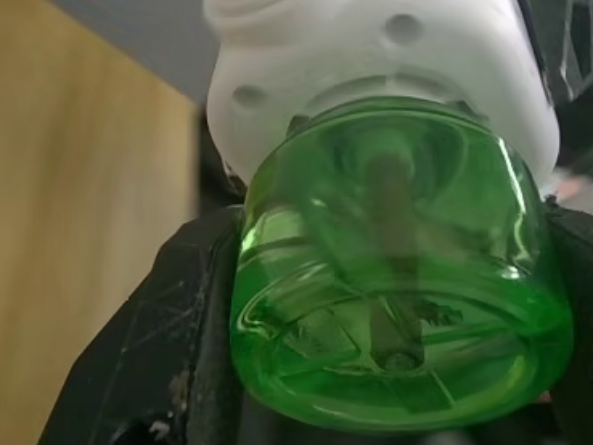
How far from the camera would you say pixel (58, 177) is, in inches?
17.0 inches.
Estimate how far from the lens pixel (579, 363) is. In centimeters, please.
7.4 centimeters.
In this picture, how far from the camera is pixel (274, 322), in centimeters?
7.6 centimeters.
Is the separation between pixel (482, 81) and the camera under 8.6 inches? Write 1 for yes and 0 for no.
1
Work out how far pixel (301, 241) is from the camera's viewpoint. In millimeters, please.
77 millimeters.
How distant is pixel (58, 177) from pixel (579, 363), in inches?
16.1 inches.
